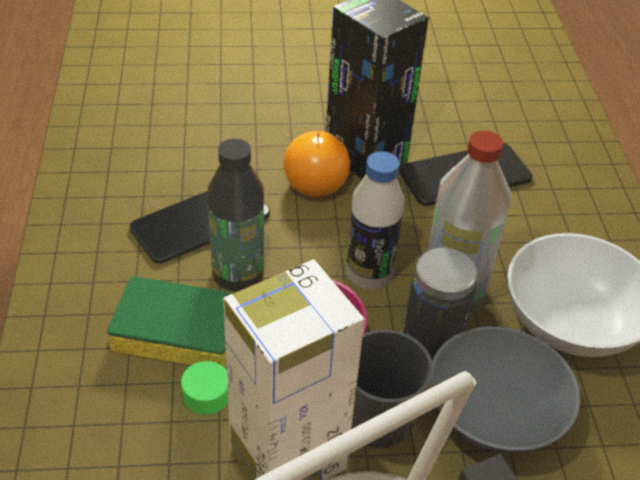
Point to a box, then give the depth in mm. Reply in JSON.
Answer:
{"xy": [374, 77], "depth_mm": 957}

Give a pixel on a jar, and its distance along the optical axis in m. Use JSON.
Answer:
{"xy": [440, 297], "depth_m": 0.817}

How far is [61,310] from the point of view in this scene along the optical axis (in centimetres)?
90.4

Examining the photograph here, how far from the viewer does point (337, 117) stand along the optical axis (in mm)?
1043

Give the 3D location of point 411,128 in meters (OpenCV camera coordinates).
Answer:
(0.106, -0.129, 1.052)

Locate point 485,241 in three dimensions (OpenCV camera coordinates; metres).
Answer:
(0.155, 0.001, 0.852)

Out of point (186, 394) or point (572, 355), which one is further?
point (572, 355)

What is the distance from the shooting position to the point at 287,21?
51.05 inches

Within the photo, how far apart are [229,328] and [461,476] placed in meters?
0.24

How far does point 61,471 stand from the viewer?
77.9cm

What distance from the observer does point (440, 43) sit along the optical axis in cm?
127.4

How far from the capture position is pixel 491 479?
2.455 feet

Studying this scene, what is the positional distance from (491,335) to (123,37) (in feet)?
2.26

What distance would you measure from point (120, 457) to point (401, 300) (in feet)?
1.05

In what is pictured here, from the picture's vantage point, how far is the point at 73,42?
48.66 inches

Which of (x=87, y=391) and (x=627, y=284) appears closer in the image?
(x=87, y=391)

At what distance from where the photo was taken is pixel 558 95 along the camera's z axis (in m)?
1.20

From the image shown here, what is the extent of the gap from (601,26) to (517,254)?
2.21 metres
